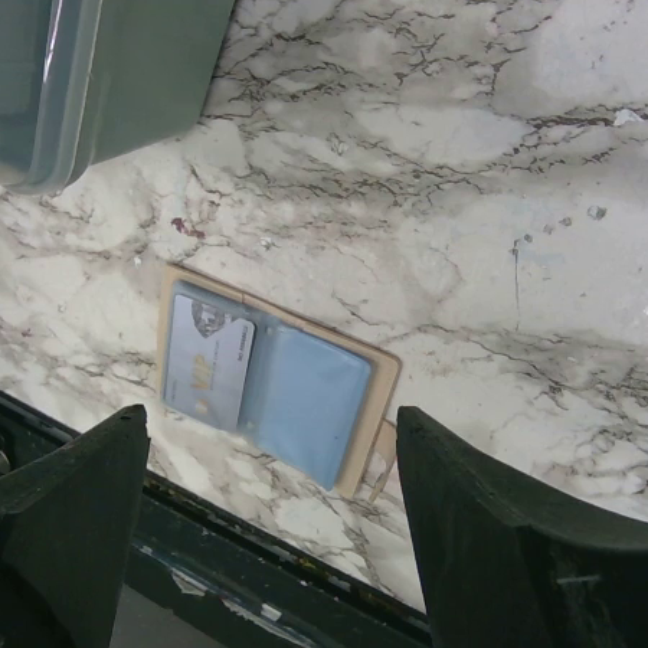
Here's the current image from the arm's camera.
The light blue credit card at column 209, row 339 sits 20 cm from the gripper's fingertips.
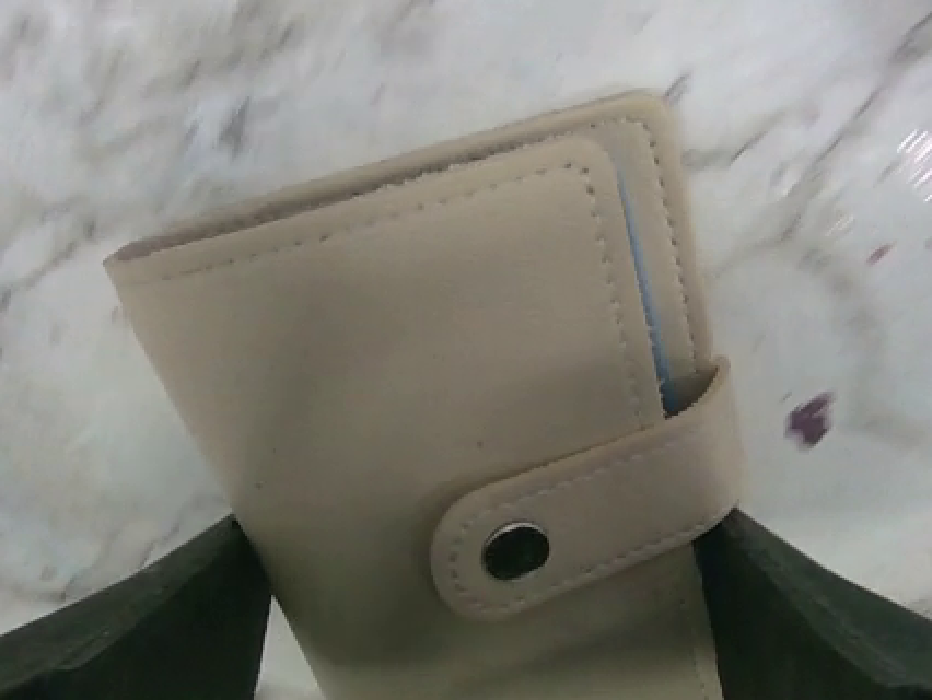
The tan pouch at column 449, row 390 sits 4 cm from the gripper's fingertips.
